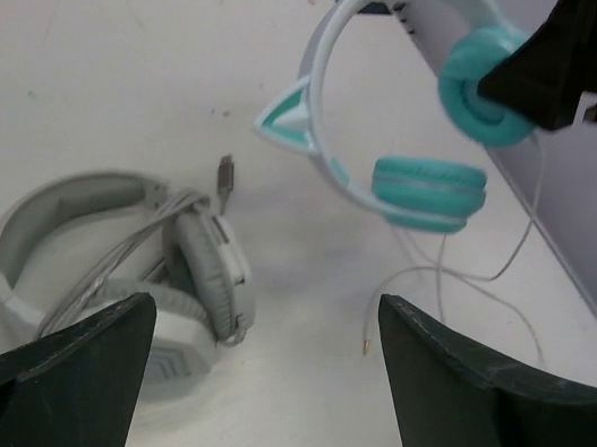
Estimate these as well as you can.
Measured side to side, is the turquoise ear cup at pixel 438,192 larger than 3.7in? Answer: no
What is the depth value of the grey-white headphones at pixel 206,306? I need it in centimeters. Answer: Around 33.0cm.
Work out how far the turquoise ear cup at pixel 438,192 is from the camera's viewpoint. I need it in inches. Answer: The camera is 12.8in from the turquoise ear cup at pixel 438,192.
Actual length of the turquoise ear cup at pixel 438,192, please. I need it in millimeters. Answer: Estimated 86mm.
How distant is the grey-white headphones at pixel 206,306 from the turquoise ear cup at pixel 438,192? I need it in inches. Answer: About 7.5in.
